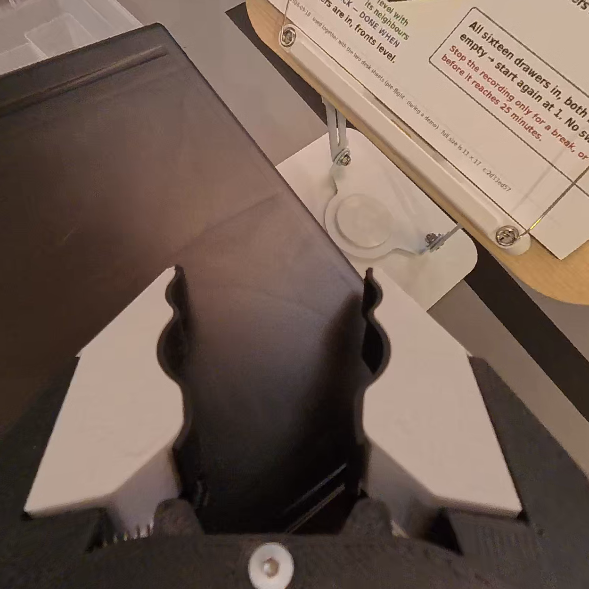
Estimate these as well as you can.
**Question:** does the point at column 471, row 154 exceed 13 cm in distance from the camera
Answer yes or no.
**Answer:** Yes

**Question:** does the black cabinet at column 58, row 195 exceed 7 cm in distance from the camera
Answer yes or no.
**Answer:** Yes

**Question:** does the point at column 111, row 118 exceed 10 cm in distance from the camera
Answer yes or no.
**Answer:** Yes

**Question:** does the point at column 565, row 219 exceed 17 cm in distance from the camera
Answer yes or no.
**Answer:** Yes

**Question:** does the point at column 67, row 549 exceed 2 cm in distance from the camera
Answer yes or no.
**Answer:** Yes

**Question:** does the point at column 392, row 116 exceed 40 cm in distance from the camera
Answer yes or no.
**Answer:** No

